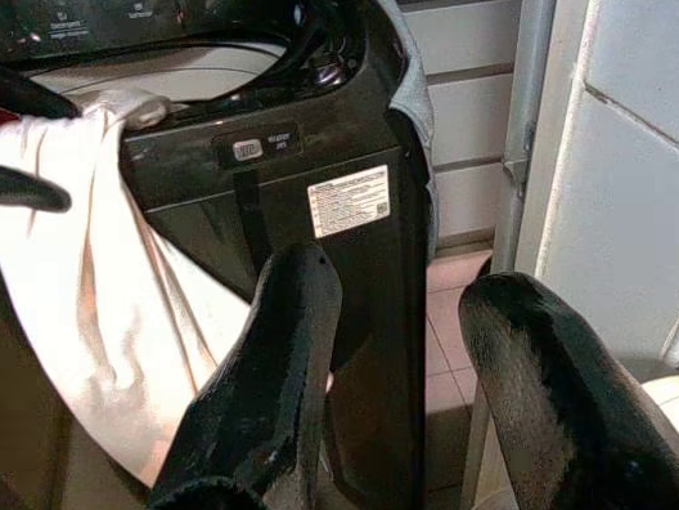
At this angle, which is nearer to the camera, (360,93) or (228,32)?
(360,93)

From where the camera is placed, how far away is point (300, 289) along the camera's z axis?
84 mm

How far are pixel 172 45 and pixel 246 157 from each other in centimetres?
44.9

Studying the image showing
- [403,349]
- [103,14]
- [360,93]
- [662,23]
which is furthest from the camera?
[103,14]

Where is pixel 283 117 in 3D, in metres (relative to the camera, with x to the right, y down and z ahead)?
(-0.040, -0.097, 0.362)

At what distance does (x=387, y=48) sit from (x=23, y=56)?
1.787ft

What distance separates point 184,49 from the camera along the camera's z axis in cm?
74.1

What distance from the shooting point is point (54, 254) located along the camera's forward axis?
1.113 ft

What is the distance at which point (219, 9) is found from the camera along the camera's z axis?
66.3cm

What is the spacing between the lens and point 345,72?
380mm

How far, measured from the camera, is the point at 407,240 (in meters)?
0.449

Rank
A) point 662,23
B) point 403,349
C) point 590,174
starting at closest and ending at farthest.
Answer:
point 662,23 → point 590,174 → point 403,349

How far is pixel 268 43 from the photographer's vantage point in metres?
0.671

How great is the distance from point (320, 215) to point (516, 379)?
0.333 m

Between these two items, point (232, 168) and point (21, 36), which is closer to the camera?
point (232, 168)

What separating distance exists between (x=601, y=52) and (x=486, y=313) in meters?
0.250

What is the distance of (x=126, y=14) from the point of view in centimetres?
66.5

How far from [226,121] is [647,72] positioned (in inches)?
9.98

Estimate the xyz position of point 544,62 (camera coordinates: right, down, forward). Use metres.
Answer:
(0.125, -0.118, 0.308)

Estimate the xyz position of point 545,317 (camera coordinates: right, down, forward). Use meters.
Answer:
(0.031, 0.009, 0.075)

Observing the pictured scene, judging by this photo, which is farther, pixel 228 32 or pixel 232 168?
pixel 228 32

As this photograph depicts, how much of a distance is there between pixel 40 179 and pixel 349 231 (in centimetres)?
21.6

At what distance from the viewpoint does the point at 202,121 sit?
0.351 meters
